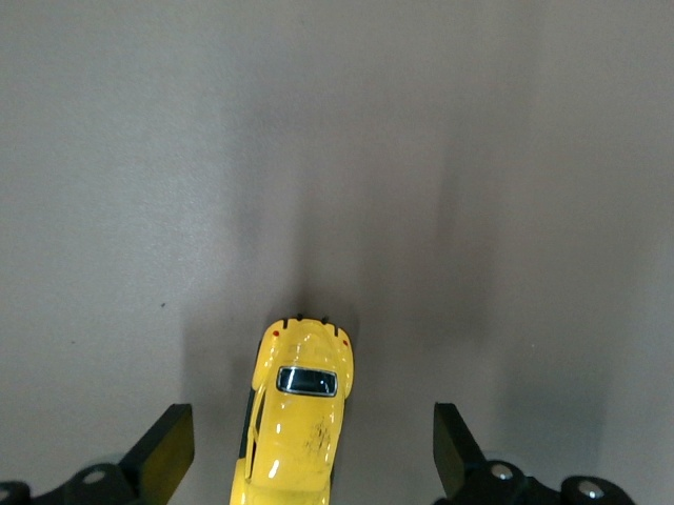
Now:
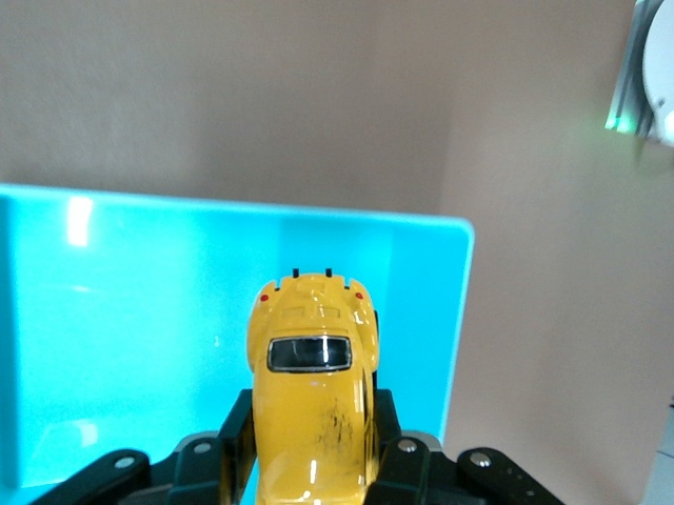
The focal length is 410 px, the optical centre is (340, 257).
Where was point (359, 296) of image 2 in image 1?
moved
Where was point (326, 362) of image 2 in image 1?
moved
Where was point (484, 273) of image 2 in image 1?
out of view
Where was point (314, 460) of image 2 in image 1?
moved
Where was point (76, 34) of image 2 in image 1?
[41, 385]
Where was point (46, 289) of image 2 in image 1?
out of view
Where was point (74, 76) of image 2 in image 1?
[38, 441]
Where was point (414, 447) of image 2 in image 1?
on the gripper
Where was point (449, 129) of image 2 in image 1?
[612, 419]
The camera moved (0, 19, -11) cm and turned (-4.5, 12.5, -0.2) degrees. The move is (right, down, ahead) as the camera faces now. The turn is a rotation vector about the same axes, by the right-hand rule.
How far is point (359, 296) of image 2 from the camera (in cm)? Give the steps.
In image 1: it moved, so can't triangulate
Depth ~ 14.7 cm
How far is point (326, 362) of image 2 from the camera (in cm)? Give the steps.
In image 1: it moved, so can't triangulate
Depth ~ 12.4 cm
